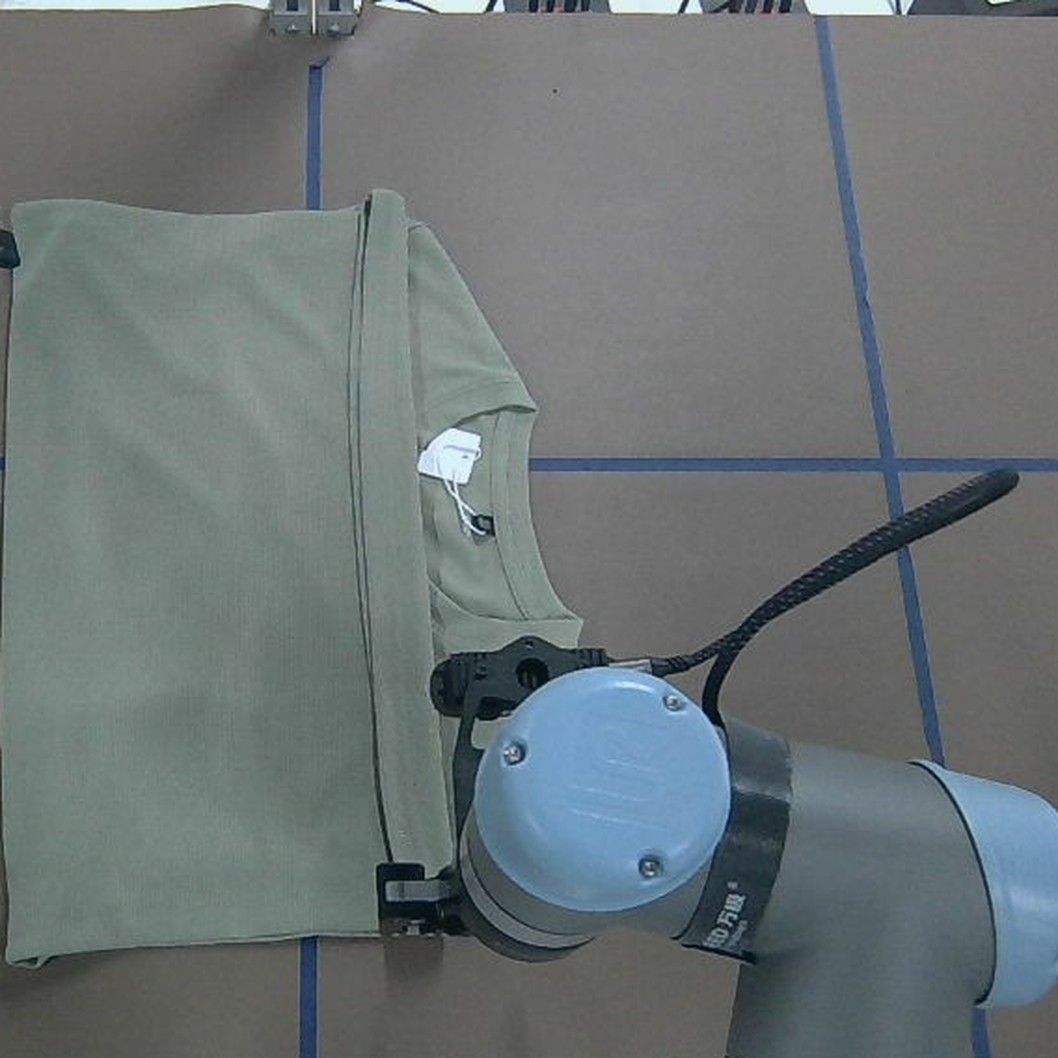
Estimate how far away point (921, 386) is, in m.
0.93
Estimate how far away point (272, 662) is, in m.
0.84
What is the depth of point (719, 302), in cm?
94.5
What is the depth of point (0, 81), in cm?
102.1
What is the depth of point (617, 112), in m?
1.02
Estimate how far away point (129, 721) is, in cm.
81.5
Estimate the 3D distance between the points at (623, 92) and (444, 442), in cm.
35.0
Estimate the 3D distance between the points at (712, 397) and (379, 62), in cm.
37.9
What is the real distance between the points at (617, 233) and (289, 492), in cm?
32.9
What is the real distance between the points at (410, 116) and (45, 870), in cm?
63.1
